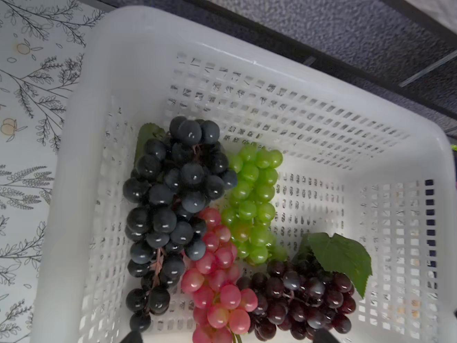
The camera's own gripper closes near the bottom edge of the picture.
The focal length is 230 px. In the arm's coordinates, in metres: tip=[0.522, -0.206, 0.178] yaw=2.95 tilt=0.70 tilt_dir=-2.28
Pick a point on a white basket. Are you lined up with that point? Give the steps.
White basket: at (365, 184)
Spot straight below the gripper: (172, 286)
Gap right in the picture: about 0.252 m
Gap up in the picture: about 0.105 m
Picture right, in the arm's axes = (cos(yaw), sin(yaw)) = (cos(2.95), sin(2.95)) = (-0.982, 0.190)
Picture up, in the arm's axes = (-sin(yaw), cos(yaw)) = (-0.190, -0.982)
Move = gap right * picture right + gap up * picture up = 0.252 * (-0.982, 0.190) + 0.105 * (-0.190, -0.982) = (-0.267, -0.055) m
New position = tip + move = (0.522, -0.206) + (-0.267, -0.055) = (0.255, -0.261) m
Distance to move = sqrt((-0.267)^2 + (-0.055)^2) = 0.273 m
Lined up (within 0.02 m)? 0.273 >= 0.02, so no
